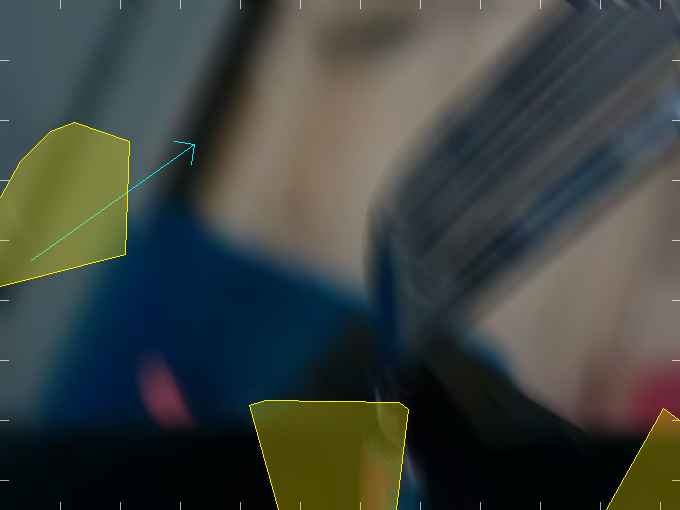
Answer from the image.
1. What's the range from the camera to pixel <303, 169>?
about 27.4 centimetres
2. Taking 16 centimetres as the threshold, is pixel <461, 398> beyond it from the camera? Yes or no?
no
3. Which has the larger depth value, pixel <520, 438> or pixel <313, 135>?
pixel <313, 135>
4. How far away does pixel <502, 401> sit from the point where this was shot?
about 6.5 centimetres
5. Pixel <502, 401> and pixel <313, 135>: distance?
about 23.5 centimetres
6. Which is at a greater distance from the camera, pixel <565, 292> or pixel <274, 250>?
pixel <274, 250>
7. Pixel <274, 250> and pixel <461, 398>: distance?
about 21.0 centimetres
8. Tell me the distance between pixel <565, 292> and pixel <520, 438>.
about 20.2 centimetres
